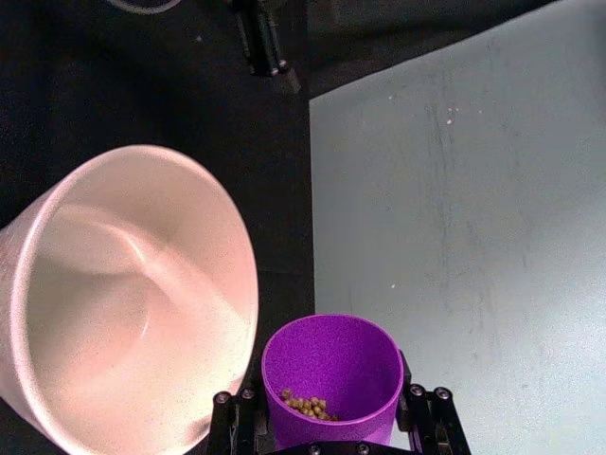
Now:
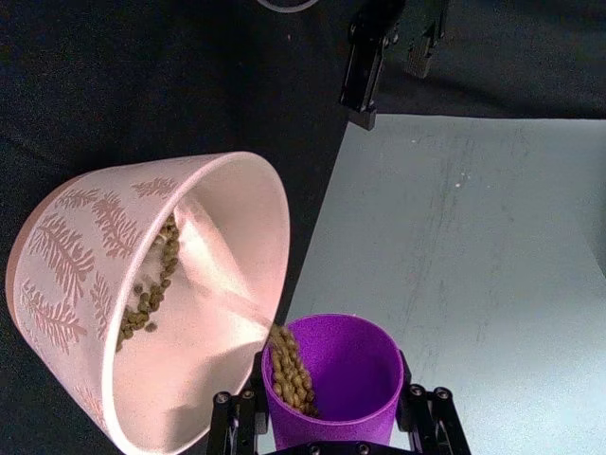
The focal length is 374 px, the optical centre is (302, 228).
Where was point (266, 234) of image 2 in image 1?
[217, 227]
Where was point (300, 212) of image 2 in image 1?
[287, 203]
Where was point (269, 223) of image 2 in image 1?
[213, 214]
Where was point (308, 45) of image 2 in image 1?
[226, 40]
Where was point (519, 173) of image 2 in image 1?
[507, 86]
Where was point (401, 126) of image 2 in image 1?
[372, 87]
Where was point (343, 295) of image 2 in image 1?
[375, 271]
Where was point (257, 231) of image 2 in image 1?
[207, 227]
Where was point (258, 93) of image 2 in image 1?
[186, 100]
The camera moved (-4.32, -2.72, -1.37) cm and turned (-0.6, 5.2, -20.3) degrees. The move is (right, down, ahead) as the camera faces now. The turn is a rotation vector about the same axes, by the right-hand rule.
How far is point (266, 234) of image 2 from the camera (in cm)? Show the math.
Match in image 1: (217, 227)
Lens distortion: small
Corrected for the turn = (217, 227) rotated by (0.6, -5.2, 20.3) degrees = (188, 187)
Parallax in x = 188 - 266 = -78 px
Pixels from centre = 188 - 302 = -114 px
Depth = (focal length * move right - pixels from centre * move ahead) / parallax = (374 * (-4.32) - (-114) * (-1.37)) / (-78) = (-1615.68 - 156.18) / (-78) = -1771.86 / (-78) = 22.7 cm
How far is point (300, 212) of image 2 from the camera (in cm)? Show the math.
Match in image 1: (287, 203)
Lens distortion: small
Corrected for the turn = (287, 203) rotated by (0.6, -5.2, 20.3) degrees = (264, 189)
Parallax in x = 264 - 300 = -36 px
Pixels from centre = 264 - 302 = -38 px
Depth = (focal length * move right - pixels from centre * move ahead) / parallax = (374 * (-4.32) - (-38) * (-1.37)) / (-36) = (-1615.68 - 52.06) / (-36) = -1667.74 / (-36) = 46.3 cm
